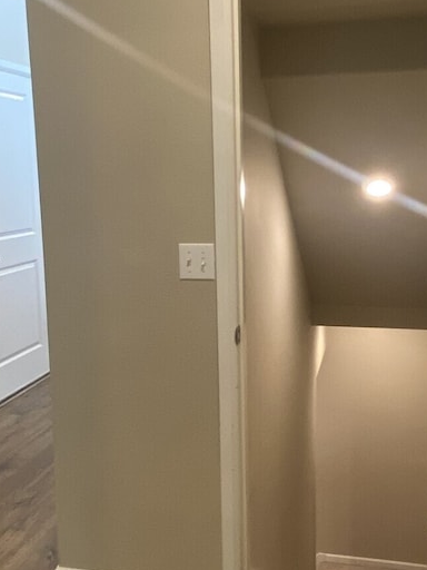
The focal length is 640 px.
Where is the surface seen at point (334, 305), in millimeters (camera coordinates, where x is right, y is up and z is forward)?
(834, -141, 4375)

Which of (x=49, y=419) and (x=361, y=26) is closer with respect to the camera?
(x=361, y=26)

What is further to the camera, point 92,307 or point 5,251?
point 5,251

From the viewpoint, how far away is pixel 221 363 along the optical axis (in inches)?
77.6

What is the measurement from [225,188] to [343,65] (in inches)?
50.5

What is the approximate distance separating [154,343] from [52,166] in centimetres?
64

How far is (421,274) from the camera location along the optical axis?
12.8 feet

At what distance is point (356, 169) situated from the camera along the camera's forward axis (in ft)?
10.5

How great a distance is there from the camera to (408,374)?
5318mm

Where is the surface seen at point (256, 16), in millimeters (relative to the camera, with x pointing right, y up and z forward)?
(180, 1126, 2640)

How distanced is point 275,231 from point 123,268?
1351 millimetres

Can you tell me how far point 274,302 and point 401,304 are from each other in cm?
141

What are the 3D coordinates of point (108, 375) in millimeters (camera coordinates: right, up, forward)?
(-337, -291, 2092)

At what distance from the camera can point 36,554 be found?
249 cm

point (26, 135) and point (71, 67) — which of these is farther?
point (26, 135)

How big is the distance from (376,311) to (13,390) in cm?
245

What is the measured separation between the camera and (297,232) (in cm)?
371

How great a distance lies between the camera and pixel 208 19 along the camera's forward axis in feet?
5.93

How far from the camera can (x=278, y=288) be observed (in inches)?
131

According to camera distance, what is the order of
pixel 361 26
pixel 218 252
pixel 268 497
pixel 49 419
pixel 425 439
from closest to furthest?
pixel 218 252 → pixel 361 26 → pixel 268 497 → pixel 49 419 → pixel 425 439

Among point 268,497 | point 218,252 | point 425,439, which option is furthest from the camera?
point 425,439

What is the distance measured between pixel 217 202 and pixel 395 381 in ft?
13.0

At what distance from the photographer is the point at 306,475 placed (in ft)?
15.1
